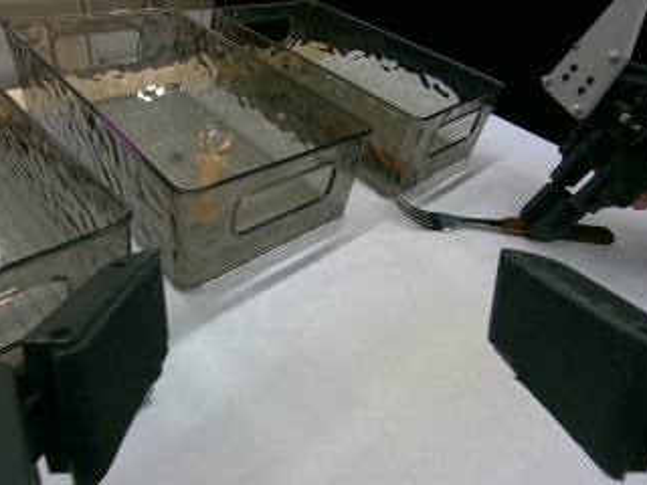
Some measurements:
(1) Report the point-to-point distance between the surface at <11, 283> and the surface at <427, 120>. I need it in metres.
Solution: Roughly 0.286 m.
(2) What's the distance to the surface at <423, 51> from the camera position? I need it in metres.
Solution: Roughly 0.468 m.
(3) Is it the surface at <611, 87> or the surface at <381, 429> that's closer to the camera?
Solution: The surface at <381, 429>.
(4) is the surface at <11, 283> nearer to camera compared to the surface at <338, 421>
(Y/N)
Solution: Y.
